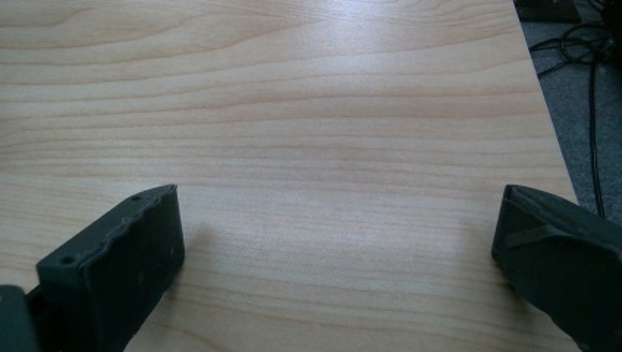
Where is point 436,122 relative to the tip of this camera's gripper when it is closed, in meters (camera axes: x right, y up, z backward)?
(0.038, 0.026, -0.005)

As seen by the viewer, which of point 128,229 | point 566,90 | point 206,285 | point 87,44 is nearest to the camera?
point 128,229

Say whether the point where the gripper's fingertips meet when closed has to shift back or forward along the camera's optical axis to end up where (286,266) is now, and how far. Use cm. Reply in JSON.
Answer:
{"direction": "back", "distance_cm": 1.8}

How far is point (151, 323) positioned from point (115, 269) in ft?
0.12

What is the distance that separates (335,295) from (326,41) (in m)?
0.10

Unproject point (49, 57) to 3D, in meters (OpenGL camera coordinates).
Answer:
(-0.110, 0.050, -0.133)

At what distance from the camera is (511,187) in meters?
0.08

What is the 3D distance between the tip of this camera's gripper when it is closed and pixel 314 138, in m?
0.02

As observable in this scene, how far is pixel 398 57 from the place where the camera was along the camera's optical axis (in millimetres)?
133

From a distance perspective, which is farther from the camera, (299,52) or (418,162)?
(299,52)

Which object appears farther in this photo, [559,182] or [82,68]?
[82,68]

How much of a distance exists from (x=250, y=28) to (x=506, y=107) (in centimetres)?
11.1

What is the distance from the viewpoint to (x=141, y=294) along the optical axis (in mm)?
68

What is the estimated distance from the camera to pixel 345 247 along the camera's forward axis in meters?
0.10

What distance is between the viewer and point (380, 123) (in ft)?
0.39

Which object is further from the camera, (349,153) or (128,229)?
(349,153)

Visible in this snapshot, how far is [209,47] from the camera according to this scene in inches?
5.34

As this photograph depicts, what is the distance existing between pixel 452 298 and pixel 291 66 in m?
0.10

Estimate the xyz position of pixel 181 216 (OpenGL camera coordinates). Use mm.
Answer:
(-41, -13, -101)

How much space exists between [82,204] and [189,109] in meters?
0.05

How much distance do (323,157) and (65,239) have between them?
0.280 feet

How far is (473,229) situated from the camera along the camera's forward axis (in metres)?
0.10

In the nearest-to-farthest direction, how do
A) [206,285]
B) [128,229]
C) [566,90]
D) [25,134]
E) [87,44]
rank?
[128,229], [206,285], [25,134], [87,44], [566,90]

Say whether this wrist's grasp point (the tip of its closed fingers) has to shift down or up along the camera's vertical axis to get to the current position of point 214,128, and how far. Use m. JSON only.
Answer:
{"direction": "up", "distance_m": 0.024}

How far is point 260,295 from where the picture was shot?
0.299 ft

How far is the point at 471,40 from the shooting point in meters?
0.14

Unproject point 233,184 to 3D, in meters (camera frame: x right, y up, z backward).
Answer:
(-0.026, -0.003, -0.107)
